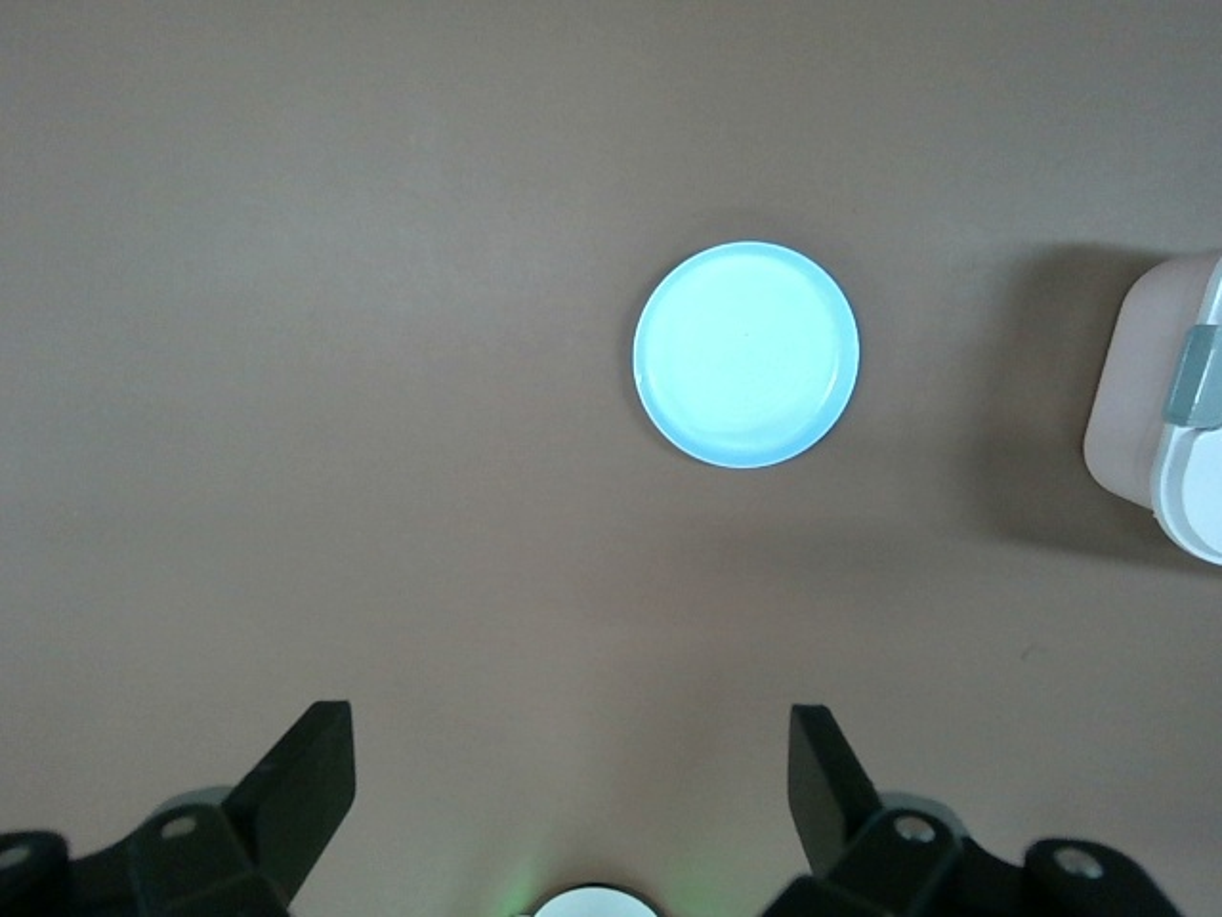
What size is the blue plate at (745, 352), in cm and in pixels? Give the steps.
Actual span ≈ 18.6 cm
Edges: (746, 241), (746, 467)
Apparent span = 467 - 241 = 226 px
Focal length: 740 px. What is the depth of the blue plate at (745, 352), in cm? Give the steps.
Distance = focal length · actual span / apparent span = 740 · 18.6 / 226 = 60.9 cm
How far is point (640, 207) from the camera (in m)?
0.61
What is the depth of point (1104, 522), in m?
0.64
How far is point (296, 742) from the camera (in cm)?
13.1
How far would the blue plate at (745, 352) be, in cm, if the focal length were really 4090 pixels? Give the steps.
Distance = focal length · actual span / apparent span = 4090 · 18.6 / 226 = 336.6 cm
